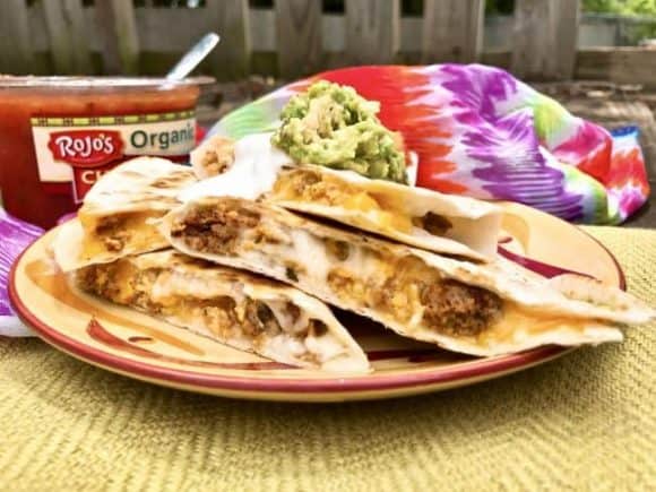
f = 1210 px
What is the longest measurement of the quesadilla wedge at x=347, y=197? It measures roughly 11.8 cm.
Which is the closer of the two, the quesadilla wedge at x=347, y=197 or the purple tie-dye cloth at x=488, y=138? The quesadilla wedge, by the look of it.
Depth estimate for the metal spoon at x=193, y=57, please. Roughly 67.5 cm.
